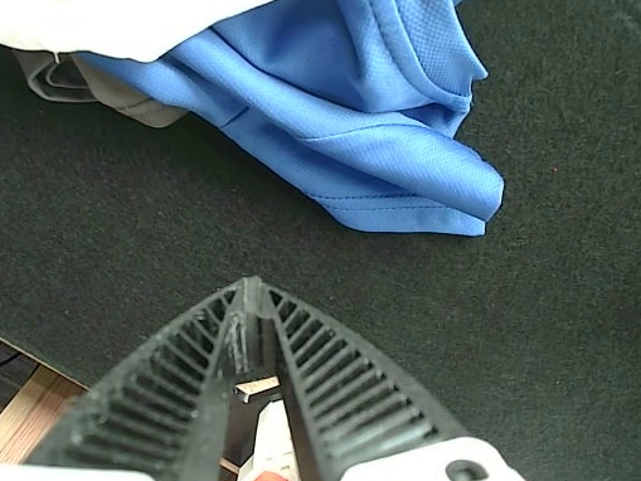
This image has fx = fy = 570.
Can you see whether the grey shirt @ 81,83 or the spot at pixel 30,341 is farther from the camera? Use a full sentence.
Between the grey shirt @ 81,83 and the spot at pixel 30,341, the one lying at greater depth is the spot at pixel 30,341.
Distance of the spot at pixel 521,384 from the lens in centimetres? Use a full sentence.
The camera sees the spot at pixel 521,384 at a depth of 31.1 centimetres.
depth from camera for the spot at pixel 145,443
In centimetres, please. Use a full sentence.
The distance from the camera to the spot at pixel 145,443 is 8.8 centimetres.
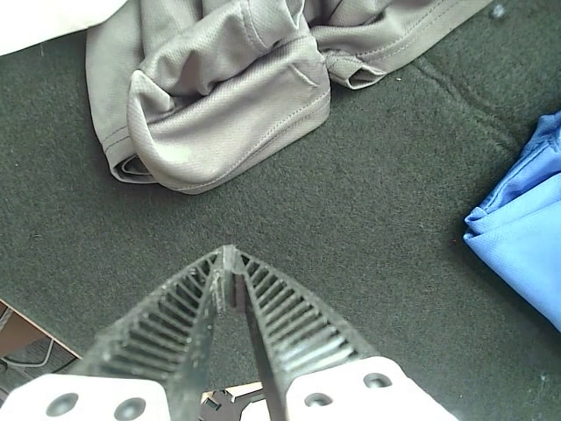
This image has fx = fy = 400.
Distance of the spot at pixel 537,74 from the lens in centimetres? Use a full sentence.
The camera sees the spot at pixel 537,74 at a depth of 22.0 centimetres.
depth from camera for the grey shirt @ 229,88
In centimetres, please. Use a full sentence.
The distance from the camera to the grey shirt @ 229,88 is 19.9 centimetres.
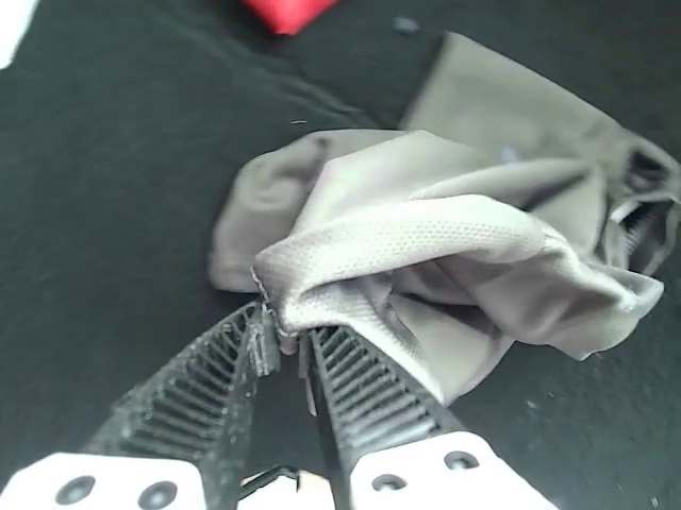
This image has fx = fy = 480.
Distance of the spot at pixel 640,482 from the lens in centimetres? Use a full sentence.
The camera sees the spot at pixel 640,482 at a depth of 25.9 centimetres.
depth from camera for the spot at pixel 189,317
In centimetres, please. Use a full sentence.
The distance from the camera to the spot at pixel 189,317 is 27.4 centimetres.
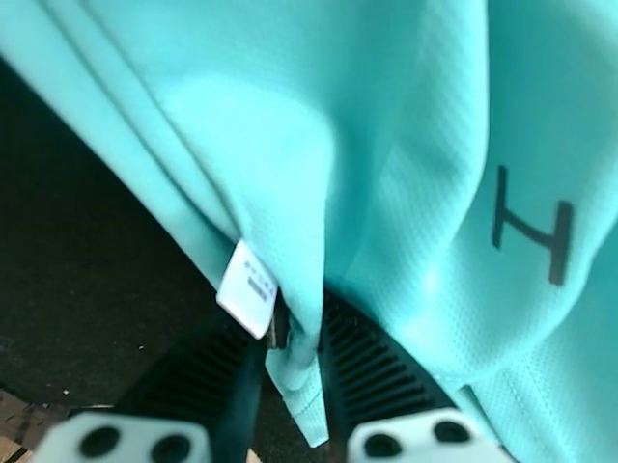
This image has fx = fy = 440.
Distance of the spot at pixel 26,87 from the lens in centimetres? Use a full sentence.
The camera sees the spot at pixel 26,87 at a depth of 11.0 centimetres.
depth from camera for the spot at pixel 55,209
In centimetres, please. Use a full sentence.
The distance from the camera to the spot at pixel 55,209 is 13.1 centimetres.
